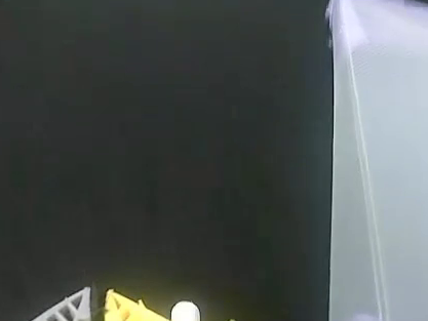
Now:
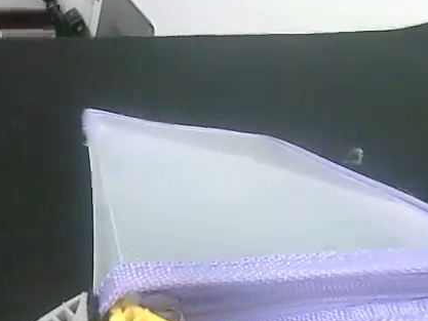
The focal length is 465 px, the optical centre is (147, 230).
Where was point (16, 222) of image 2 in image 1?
[95, 147]
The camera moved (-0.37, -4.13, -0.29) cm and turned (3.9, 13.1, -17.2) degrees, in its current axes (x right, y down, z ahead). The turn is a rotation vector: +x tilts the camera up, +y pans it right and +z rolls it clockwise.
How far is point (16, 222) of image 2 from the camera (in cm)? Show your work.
Same point in image 1: (95, 147)
Lens distortion: small
Corrected for the turn = (95, 147) rotated by (-3.9, -13.1, 17.2) degrees = (9, 148)
Shift in y = 148 - 222 = -74 px
Pixels from centre = 148 - 230 = -82 px
Depth = (focal length · move down - pixels from centre · move ahead) / shift = (465 · (-4.13) - (-82) · (-0.29)) / (-74) = (-1920.45 - 23.78) / (-74) = -1944.23 / (-74) = 26.3 cm
